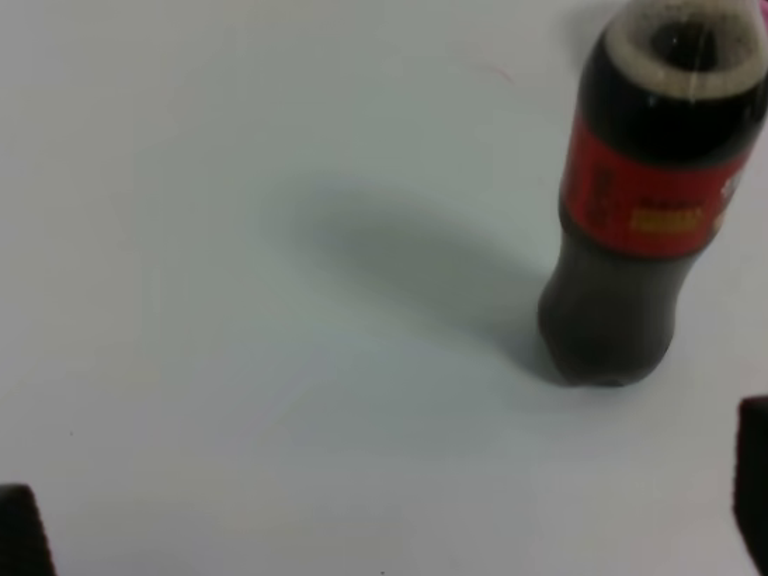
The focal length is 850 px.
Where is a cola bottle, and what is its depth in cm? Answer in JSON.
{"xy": [676, 79], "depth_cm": 26.2}
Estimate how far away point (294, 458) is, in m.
0.37
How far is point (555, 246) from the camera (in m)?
0.45
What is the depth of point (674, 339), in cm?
40.7
